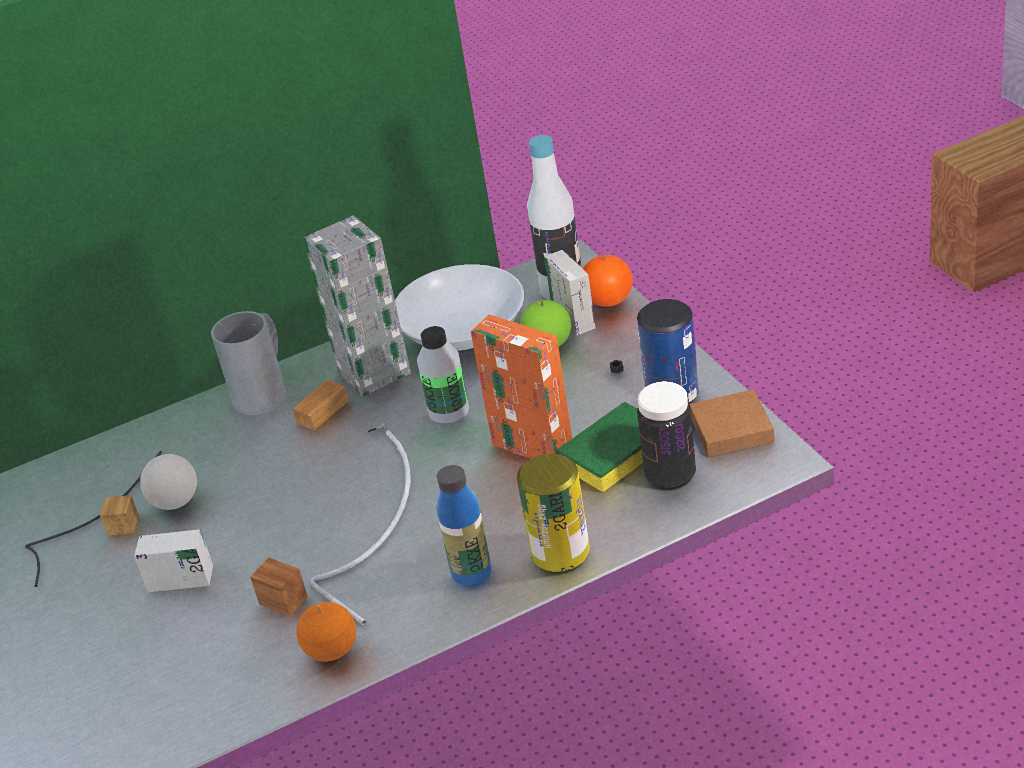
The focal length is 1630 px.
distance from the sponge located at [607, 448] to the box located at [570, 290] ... 27 centimeters
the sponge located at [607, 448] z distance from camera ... 190 centimeters
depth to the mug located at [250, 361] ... 204 centimeters
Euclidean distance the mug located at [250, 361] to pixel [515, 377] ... 37 centimeters
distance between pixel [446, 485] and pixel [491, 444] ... 27 centimeters
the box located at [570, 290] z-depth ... 209 centimeters
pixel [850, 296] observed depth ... 325 centimeters
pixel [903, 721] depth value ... 241 centimeters
